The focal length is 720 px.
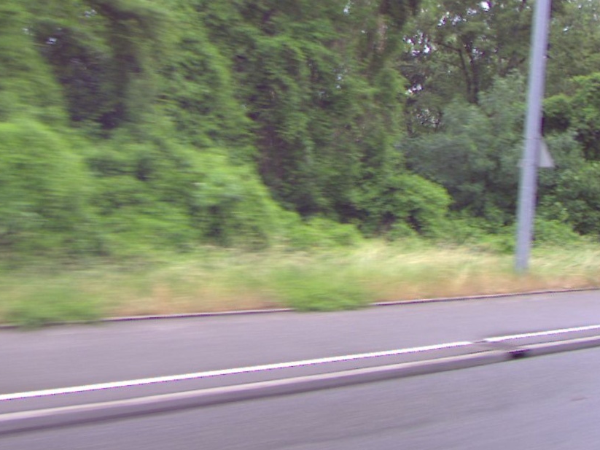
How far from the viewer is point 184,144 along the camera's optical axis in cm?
1600

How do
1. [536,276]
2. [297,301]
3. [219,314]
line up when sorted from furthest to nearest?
[536,276]
[297,301]
[219,314]

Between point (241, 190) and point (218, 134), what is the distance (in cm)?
712

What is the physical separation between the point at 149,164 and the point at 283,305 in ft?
14.6

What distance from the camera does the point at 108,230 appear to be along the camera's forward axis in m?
11.3

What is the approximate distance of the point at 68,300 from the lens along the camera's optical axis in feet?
27.6

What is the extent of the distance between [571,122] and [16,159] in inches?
966

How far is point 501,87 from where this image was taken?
27708 millimetres

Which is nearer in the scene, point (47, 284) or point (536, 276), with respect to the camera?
point (47, 284)

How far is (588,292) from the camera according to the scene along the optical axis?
1620 centimetres

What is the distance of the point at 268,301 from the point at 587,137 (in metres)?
22.3

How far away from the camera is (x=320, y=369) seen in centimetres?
725

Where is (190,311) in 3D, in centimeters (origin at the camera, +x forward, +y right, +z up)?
(944, -145, -110)

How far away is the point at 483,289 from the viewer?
1465cm

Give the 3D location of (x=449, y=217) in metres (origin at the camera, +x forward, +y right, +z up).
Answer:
(26.34, 4.93, 0.24)

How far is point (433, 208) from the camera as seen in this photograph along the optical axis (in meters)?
24.3

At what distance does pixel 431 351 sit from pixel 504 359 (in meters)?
0.92

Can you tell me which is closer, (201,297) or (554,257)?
(201,297)

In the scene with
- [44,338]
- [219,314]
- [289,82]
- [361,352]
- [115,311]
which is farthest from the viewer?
[289,82]

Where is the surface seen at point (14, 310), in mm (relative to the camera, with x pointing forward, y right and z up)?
(7803, -3255, -950)

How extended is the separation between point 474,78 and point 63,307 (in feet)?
93.5

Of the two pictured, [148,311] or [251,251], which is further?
[251,251]

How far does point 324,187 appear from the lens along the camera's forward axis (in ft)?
76.8
